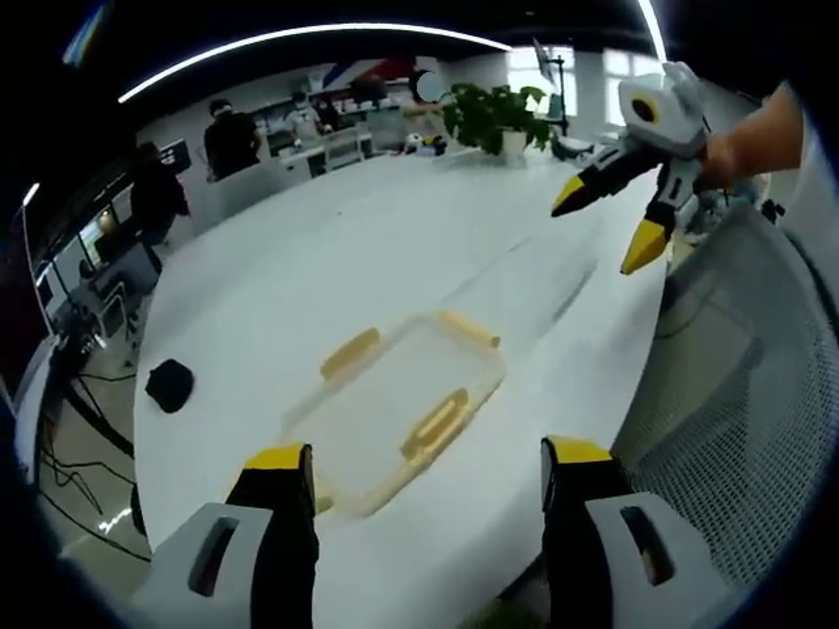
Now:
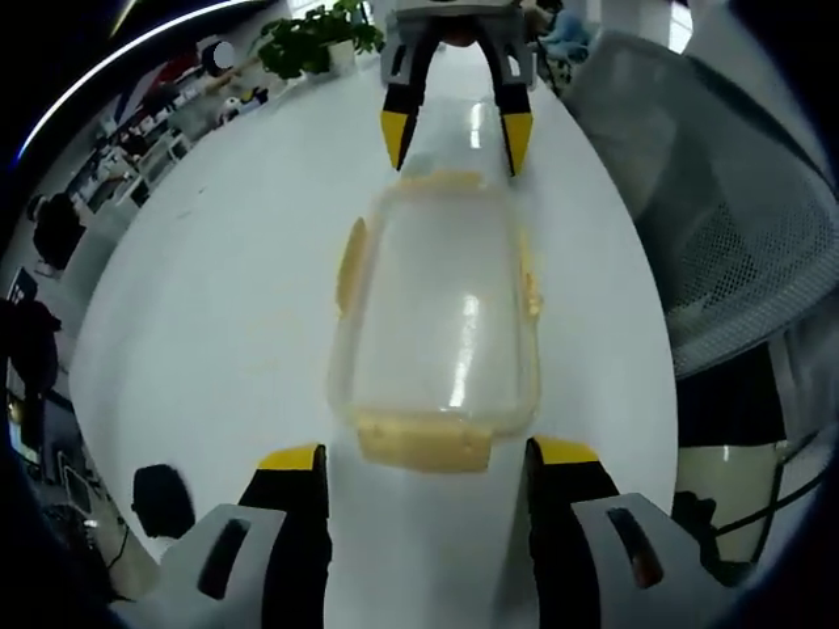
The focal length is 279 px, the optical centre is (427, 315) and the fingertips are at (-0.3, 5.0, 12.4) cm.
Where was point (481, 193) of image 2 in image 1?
[484, 354]
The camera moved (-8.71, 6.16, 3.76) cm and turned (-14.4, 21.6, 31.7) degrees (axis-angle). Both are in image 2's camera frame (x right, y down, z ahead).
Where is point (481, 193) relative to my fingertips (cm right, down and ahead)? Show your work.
In image 1: (484, 354)
Lens distortion: small
With the camera's turn undone = (484, 354) rotated by (14.4, -21.6, -31.7) degrees = (375, 279)
Disparity in x = 375 - 481 = -106 px
Pixels from centre = 375 - 427 = -52 px
Depth = (focal length * move right - pixels from centre * move ahead) / disparity = (279 * (-8.71) - (-52) * 3.76) / (-106) = (-2430.09 - (-195.52)) / (-106) = -2234.57 / (-106) = 21.1 cm
Right of the camera: about 4.5 cm
Down from the camera: about -10.0 cm
Offset = (right, down, depth) - fingertips = (4.5, -10.0, 21.1) - (-0.3, 5.0, 12.4) = (4.8, -15.0, 8.7) cm
Between the fingers? no
